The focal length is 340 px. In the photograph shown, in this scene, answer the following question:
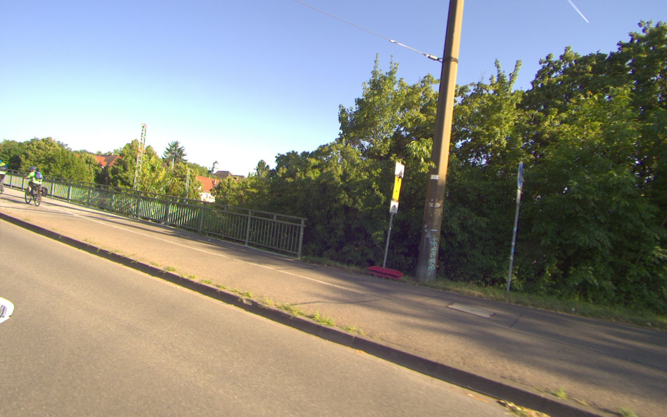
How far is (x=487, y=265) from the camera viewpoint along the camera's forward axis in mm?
9522

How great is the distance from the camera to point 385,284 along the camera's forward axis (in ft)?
26.2

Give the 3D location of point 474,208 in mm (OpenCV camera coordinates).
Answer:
(4172, -276, 10253)

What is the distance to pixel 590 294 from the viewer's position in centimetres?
925

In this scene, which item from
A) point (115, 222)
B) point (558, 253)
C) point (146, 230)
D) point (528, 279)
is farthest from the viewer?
point (115, 222)

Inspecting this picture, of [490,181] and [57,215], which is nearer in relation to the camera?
[490,181]

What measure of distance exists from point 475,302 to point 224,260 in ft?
19.3

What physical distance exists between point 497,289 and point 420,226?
8.37 feet

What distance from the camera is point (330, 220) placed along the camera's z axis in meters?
10.6

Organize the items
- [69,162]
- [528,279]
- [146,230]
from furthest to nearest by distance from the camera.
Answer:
[69,162] > [146,230] > [528,279]

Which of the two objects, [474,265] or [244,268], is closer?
[244,268]

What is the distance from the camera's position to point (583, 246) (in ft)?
29.0

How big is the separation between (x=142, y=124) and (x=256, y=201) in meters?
29.4

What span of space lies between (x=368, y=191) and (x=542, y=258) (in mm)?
5142

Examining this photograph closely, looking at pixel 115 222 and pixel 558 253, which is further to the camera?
pixel 115 222

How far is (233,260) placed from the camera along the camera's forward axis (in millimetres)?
8657

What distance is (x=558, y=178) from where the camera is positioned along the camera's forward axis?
29.0 feet

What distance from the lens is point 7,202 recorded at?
1503 centimetres

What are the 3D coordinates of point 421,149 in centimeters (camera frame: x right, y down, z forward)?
(236, -179, 935)

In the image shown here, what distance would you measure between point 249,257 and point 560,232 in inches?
336

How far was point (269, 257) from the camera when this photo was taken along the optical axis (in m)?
10.0

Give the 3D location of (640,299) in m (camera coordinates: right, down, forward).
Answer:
(8.15, 2.08, 9.15)

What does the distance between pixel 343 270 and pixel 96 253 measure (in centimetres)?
592
